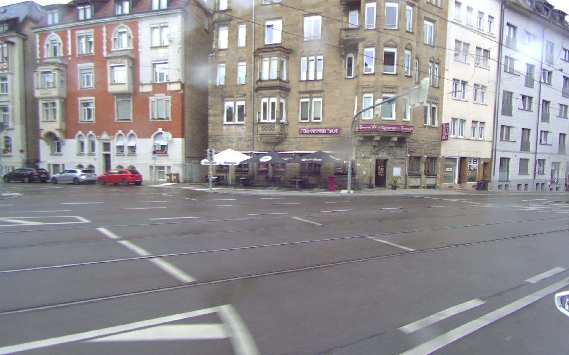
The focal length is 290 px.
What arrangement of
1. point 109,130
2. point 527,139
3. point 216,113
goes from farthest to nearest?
point 527,139 → point 109,130 → point 216,113

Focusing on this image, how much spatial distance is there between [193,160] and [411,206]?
24.2 meters

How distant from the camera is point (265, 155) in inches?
899

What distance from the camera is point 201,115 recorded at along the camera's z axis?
3264cm

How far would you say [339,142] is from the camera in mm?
24964

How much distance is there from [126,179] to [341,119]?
1929 cm

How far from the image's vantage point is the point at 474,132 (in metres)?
30.1

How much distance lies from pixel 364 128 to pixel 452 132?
11.3 metres

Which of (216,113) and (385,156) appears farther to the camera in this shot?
(216,113)

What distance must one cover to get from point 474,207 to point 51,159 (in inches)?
1618

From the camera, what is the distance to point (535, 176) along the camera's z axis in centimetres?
3613

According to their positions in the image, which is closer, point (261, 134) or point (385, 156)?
point (385, 156)

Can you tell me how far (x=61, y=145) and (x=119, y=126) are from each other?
28.4ft

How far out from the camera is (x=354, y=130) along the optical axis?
2404 cm

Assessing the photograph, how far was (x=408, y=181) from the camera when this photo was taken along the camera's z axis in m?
26.0

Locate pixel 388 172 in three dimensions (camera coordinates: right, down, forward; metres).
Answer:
(8.57, -0.54, 24.58)

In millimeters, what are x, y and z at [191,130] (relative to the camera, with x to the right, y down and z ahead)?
(-10079, -5030, 30808)

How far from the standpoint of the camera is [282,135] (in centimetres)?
2619

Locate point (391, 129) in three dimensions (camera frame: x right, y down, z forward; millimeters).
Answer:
(8448, -3878, 23423)

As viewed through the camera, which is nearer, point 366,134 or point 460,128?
point 366,134

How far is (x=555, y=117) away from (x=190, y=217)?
4863 centimetres

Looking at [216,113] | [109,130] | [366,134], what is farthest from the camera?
[109,130]

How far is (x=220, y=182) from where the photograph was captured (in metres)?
26.3
